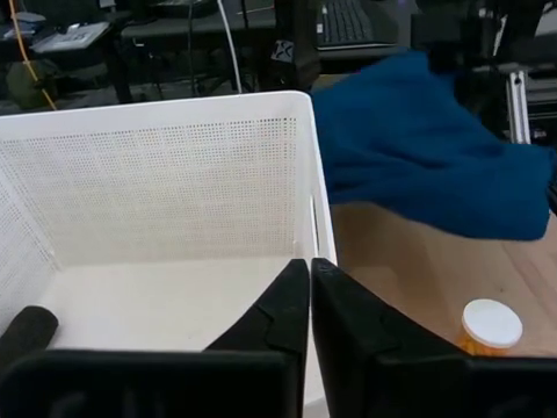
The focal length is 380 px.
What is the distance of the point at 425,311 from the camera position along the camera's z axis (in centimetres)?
42.4

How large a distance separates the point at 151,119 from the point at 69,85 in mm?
2251

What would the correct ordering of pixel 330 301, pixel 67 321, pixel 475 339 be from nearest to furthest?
pixel 330 301, pixel 475 339, pixel 67 321

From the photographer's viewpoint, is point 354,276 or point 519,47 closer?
point 519,47

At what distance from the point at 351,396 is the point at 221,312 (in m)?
0.379

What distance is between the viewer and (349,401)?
0.068m

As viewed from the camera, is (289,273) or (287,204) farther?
(287,204)

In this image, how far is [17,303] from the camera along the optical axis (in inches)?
16.67

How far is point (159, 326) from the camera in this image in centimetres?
41.9

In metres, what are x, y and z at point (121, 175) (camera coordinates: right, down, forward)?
(-0.178, -0.037, 0.417)

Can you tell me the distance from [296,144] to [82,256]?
32.3cm

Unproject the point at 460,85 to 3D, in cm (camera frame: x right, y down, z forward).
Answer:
(19.2, -13.1, 40.7)

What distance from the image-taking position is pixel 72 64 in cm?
143.2

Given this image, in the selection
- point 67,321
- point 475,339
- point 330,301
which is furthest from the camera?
point 67,321

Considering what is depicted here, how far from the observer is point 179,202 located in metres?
0.439

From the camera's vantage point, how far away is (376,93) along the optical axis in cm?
42.7

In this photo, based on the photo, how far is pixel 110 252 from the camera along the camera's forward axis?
19.10 inches

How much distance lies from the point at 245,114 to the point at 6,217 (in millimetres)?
302

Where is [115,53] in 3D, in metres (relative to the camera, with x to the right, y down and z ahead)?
(-0.706, -0.670, 1.595)

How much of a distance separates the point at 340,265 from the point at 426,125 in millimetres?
195

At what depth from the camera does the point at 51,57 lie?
4.554 feet

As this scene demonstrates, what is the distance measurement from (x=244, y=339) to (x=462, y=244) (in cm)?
50.3

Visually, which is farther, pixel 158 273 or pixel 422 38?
pixel 158 273
